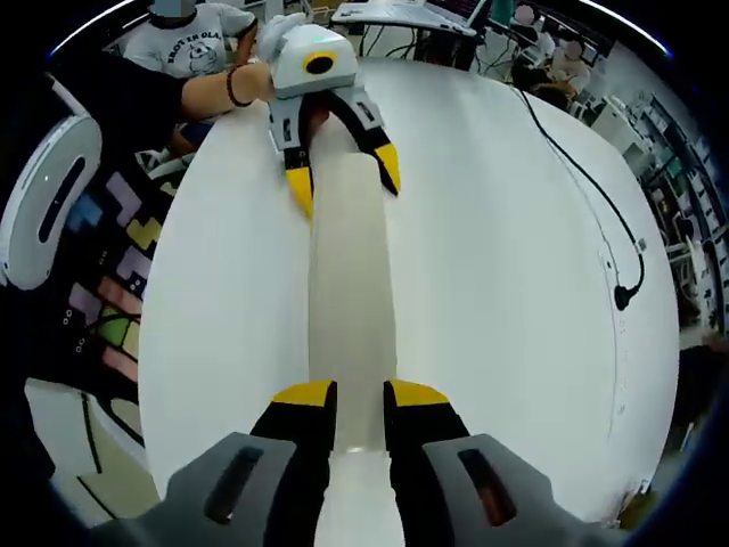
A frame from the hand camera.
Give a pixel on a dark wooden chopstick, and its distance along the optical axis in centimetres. No dark wooden chopstick in this image
distance camera the white table near column 501, row 262
Roughly is fine. 20 centimeters
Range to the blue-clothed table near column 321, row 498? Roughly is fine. Can't see any blue-clothed table
